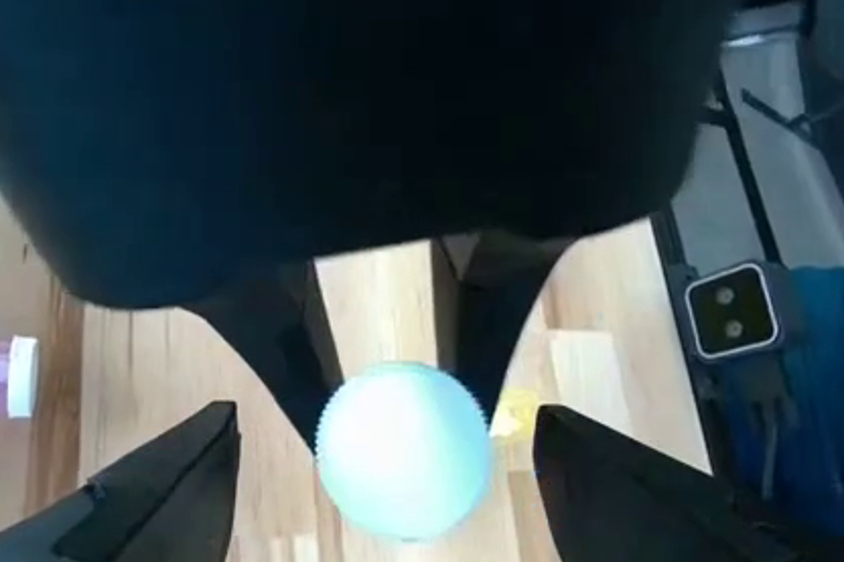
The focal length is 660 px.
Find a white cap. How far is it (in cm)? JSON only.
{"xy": [23, 354], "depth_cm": 21.5}
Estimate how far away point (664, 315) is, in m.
0.373
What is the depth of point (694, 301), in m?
0.363
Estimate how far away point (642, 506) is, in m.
0.077
